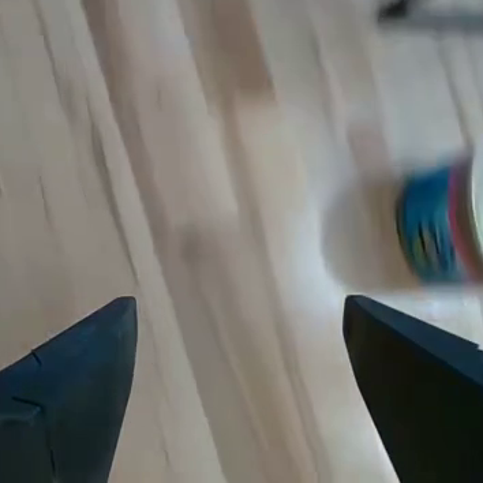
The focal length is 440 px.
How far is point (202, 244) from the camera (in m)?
0.177
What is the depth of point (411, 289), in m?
0.252
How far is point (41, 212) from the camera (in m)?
0.144
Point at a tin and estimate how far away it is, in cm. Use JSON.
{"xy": [467, 210], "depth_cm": 22.1}
